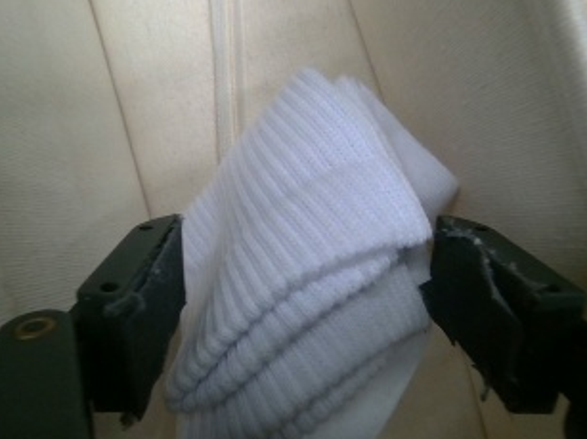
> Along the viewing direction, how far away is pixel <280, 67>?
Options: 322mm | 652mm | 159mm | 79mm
159mm
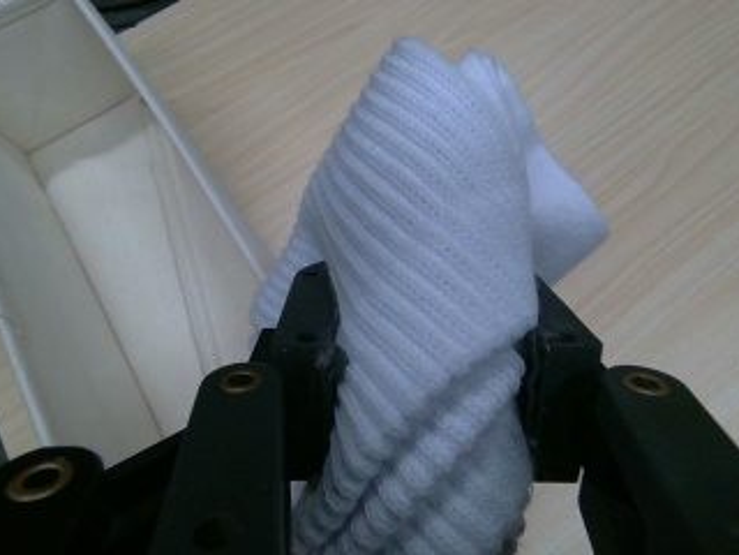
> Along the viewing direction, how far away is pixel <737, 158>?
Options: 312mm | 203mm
312mm
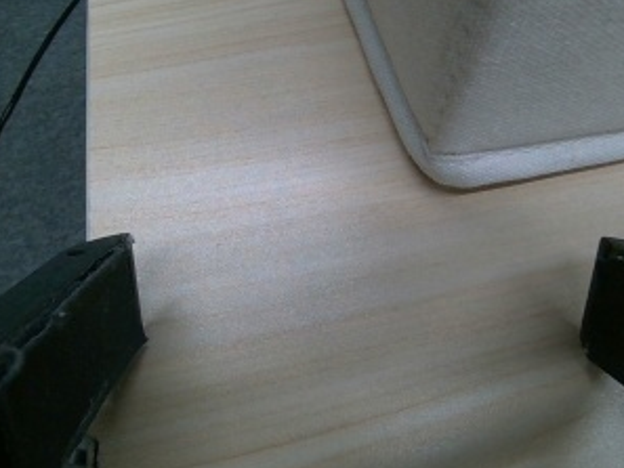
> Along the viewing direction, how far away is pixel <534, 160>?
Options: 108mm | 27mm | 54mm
108mm
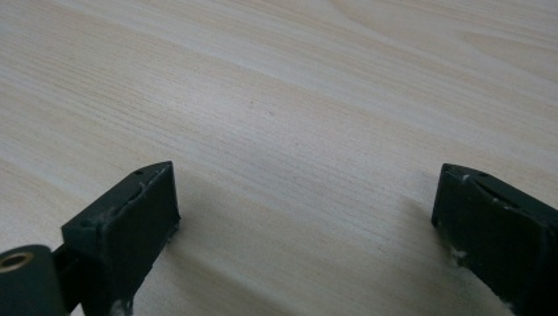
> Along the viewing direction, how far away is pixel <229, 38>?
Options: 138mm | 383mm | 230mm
138mm
